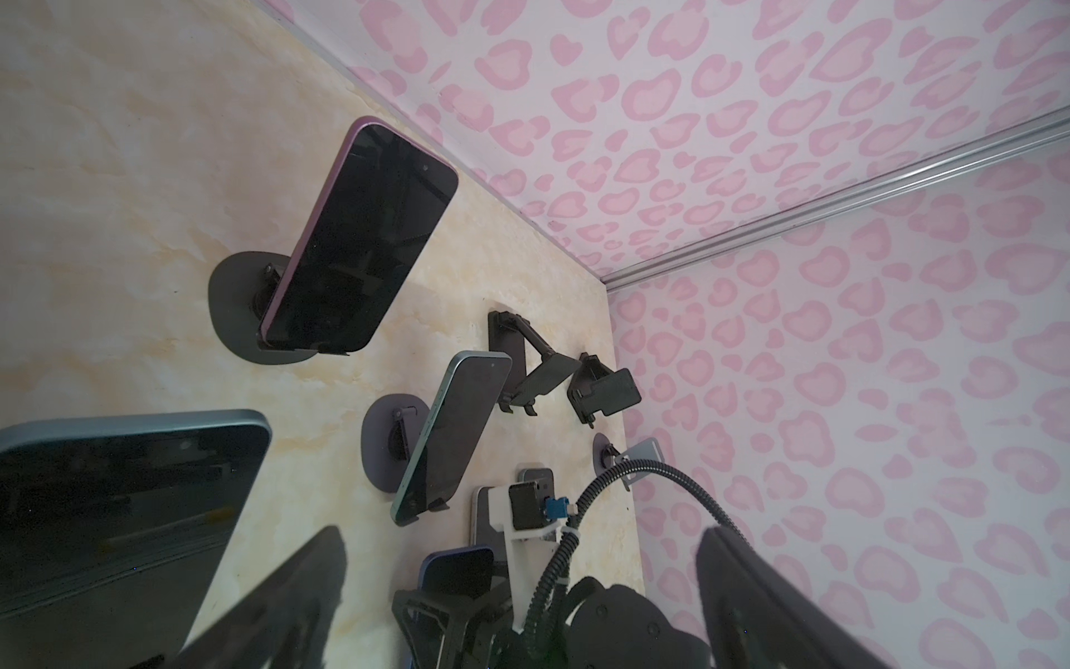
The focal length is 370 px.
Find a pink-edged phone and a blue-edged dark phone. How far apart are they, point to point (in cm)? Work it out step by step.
Pink-edged phone: pixel (388, 191), depth ≈ 21.3 cm
Blue-edged dark phone: pixel (466, 400), depth ≈ 29.8 cm
Difference in the image plane ≈ 12.9 cm
Depth difference = 29.8 - 21.3 = 8.5 cm
Total distance = √(difference in the image plane² + depth difference²) = √(12.9² + 8.5²) = 15.4 cm
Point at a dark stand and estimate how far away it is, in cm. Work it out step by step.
Pixel: (603, 391)
Opposite edges: (580, 353), (614, 413)
Size in pixels = √((614 - 580)² + (413 - 353)²) = 69 px
True size ≈ 12.3 cm
Distance = focal length · true size / size in pixels = 370 · 12.3 / 69 = 66.0 cm
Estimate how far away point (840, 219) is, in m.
0.690
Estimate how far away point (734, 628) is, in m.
0.081
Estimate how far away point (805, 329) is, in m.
0.692
